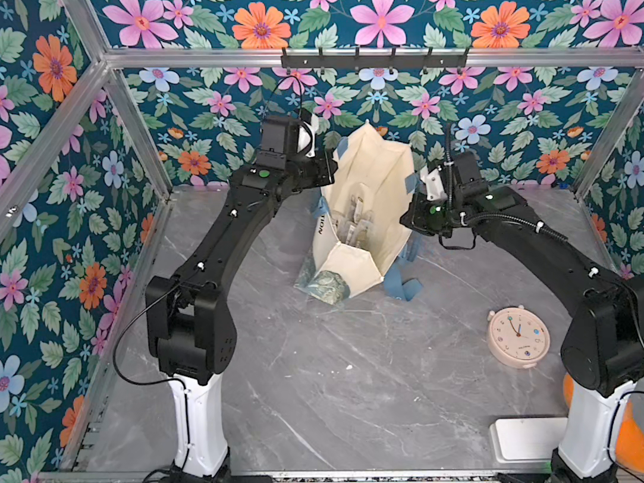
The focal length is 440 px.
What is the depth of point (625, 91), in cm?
102.3
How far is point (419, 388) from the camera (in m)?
0.884
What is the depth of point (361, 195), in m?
1.116
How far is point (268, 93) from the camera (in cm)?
104.2
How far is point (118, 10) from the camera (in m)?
0.882
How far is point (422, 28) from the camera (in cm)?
91.6
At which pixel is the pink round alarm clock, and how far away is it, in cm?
(518, 336), 92.4 cm
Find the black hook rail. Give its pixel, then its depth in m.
(321, 60), 0.944 m
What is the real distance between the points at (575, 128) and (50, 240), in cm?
121.5
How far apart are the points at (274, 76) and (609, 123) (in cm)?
82.9
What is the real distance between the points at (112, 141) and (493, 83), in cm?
91.1
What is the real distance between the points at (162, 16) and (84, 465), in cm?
88.8
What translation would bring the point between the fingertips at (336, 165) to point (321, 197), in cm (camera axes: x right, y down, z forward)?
-2.8, 7.0, -5.9
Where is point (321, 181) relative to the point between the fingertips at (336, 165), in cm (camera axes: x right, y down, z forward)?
-2.6, 4.3, -9.1
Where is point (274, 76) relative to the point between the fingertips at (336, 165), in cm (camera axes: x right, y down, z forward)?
-14.7, -21.8, 10.2
